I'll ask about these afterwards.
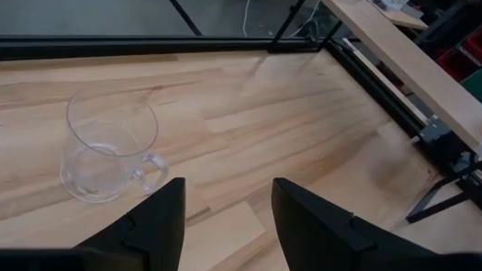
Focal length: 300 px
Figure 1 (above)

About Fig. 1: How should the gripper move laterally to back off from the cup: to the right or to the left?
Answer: right
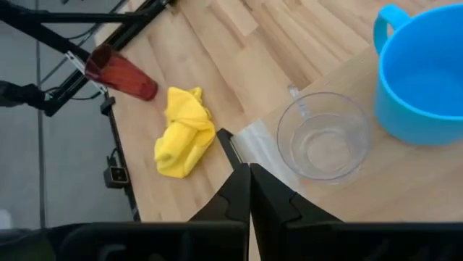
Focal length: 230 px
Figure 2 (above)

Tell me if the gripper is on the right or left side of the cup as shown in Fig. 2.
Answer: left
